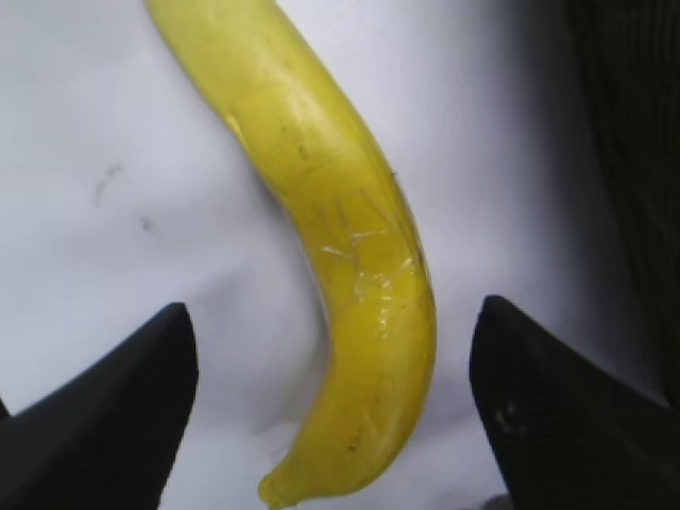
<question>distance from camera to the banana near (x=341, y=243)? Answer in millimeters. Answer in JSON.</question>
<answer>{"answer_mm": 124}</answer>
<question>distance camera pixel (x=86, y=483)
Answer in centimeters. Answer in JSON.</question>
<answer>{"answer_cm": 7.0}</answer>
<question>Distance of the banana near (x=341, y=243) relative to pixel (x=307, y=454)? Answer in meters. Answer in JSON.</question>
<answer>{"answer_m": 0.064}</answer>
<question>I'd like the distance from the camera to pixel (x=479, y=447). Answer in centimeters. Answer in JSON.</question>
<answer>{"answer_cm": 15.5}</answer>
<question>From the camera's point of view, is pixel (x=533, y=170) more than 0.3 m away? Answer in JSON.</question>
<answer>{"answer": false}</answer>
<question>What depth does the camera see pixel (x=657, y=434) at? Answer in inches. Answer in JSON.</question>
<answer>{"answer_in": 2.8}</answer>
